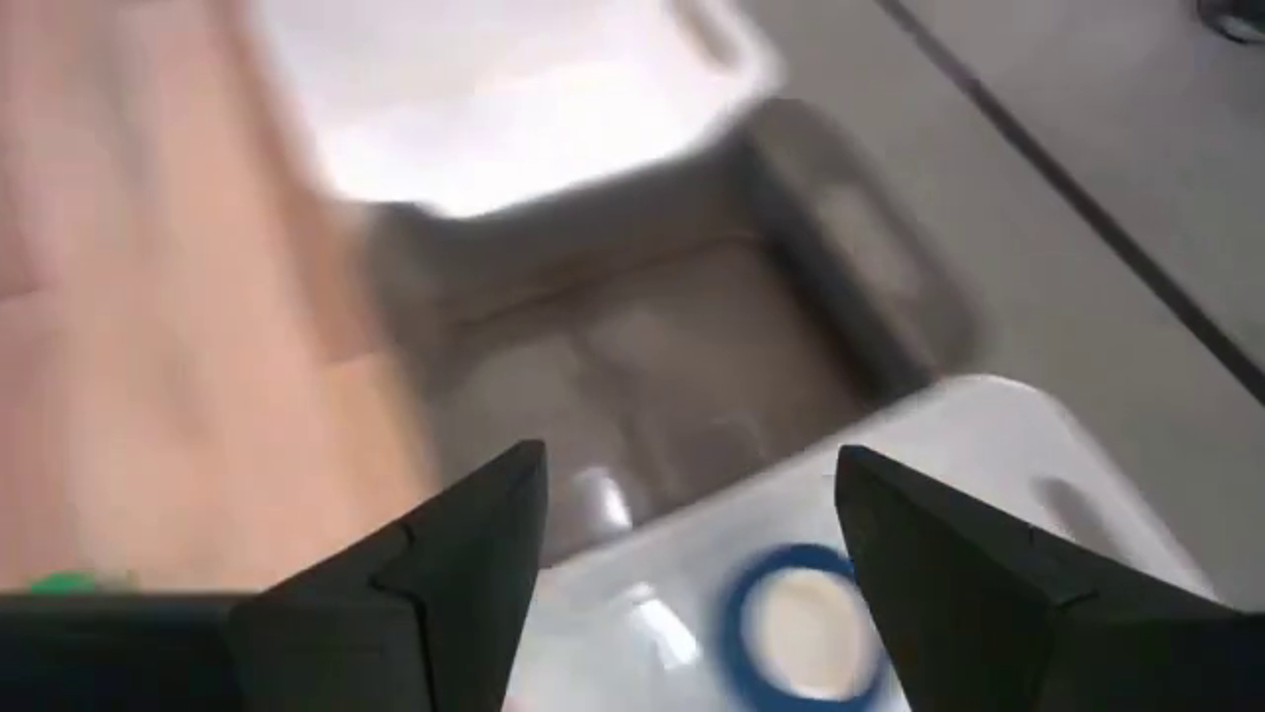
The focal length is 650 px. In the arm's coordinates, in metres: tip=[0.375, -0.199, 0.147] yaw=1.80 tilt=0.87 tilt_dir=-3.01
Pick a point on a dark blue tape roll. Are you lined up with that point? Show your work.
Dark blue tape roll: at (787, 554)
Where the gripper would land if lowered straight down: (636, 569)
Gap right in the image ≈ 0.054 m
Gap up in the image ≈ 0.012 m
Image right, in the arm's axes = (cos(yaw), sin(yaw)) = (cos(1.80), sin(1.80)) = (-0.227, 0.974)
Image up, in the arm's axes = (-sin(yaw), cos(yaw)) = (-0.974, -0.227)
Move = gap right · image right + gap up · image up = 0.054 · (-0.227, 0.974) + 0.012 · (-0.974, -0.227) = (-0.024, 0.050) m
Goal = tip + move = (0.375, -0.199) + (-0.024, 0.050) = (0.351, -0.149) m
Length of the move = √((-0.024)² + 0.050²) = 0.055 m
Lined up (within 0.02 m)? 0.055 ≥ 0.02, so no
